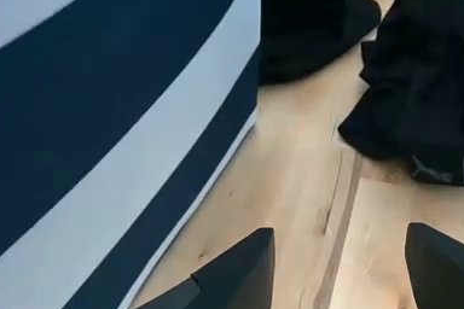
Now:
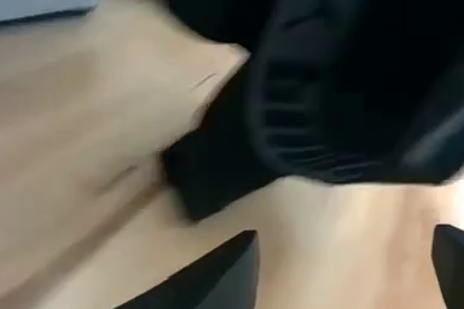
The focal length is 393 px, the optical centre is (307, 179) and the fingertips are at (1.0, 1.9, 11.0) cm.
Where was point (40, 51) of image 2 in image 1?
[251, 166]
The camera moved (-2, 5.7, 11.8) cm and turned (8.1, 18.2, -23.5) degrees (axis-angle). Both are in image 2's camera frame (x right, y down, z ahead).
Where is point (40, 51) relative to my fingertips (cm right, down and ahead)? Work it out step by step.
Same point in image 1: (251, 166)
Lens distortion: small
Corrected for the turn = (251, 166) rotated by (-8.1, -18.2, 23.5) degrees = (116, 171)
Shift in y = 171 - 51 = 120 px
Pixels from centre = 171 - 179 = -8 px
Depth = (focal length * move down - pixels from centre * move ahead) / shift = (393 * 5.7 - (-8) * 11.8) / 120 = (2240.1 - (-94.4)) / 120 = 2334.5 / 120 = 19.5 cm
Right of the camera ≈ -13.5 cm
Down from the camera ≈ -6.4 cm
From the fingertips = (right, down, depth) - fingertips = (-13.5, -6.4, 19.5) - (1.0, 1.9, 11.0) = (-14.5, -8.3, 8.5) cm
Between the fingers? no
